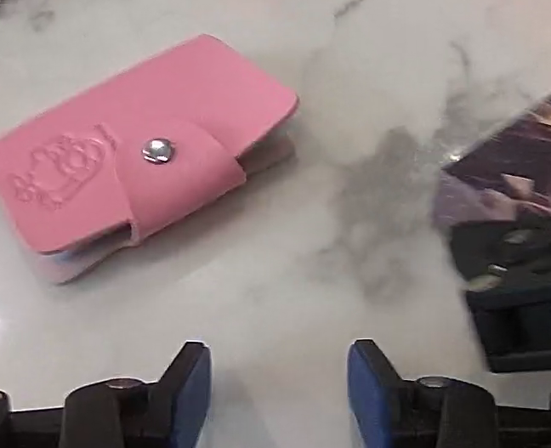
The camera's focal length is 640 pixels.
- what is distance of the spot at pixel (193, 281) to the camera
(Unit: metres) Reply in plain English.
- 0.192 metres from the camera.
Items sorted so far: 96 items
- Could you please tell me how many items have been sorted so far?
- So far, 96 items have been sorted.
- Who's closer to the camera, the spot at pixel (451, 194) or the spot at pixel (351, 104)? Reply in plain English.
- That's the spot at pixel (451, 194).
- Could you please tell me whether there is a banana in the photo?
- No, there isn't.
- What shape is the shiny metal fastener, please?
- It is round.
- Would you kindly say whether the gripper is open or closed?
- It is open.
